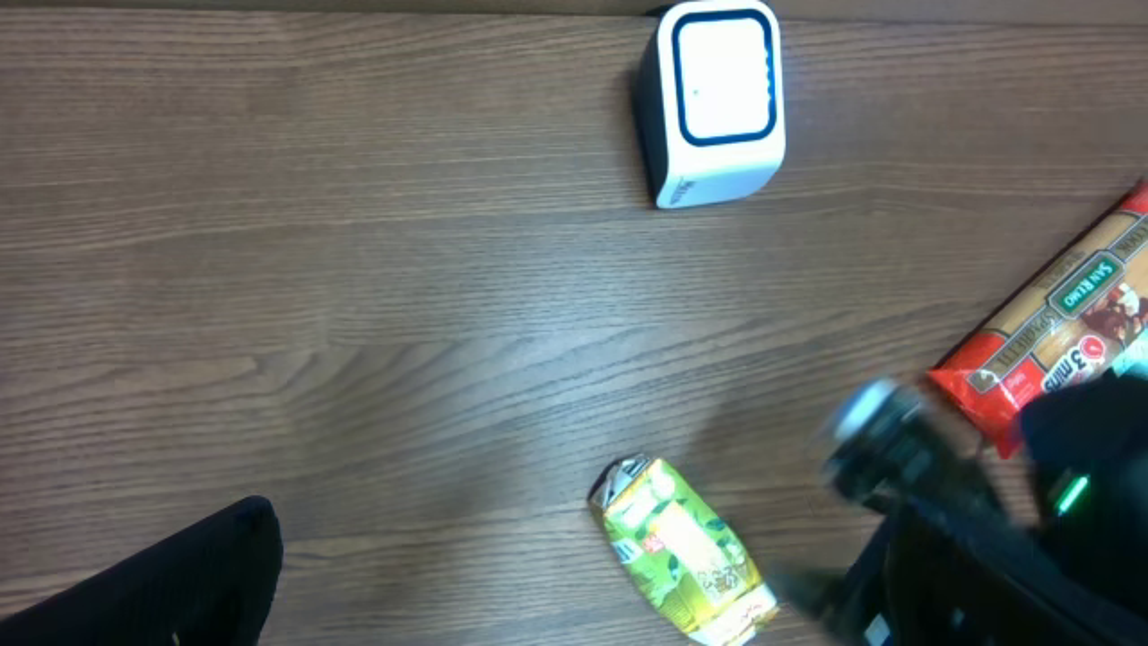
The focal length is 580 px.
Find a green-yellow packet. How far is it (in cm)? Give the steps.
Pixel: (684, 557)
Edge pixels: (640, 589), (718, 517)
Size in pixels = √((718 - 640)² + (589 - 517)²) = 106 px
Real size ≈ 6.7 cm
Depth = focal length · real size / size in pixels = 580 · 6.7 / 106 = 36.7 cm
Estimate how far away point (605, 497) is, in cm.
38.2
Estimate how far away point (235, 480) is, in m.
0.375
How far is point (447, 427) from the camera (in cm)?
40.3
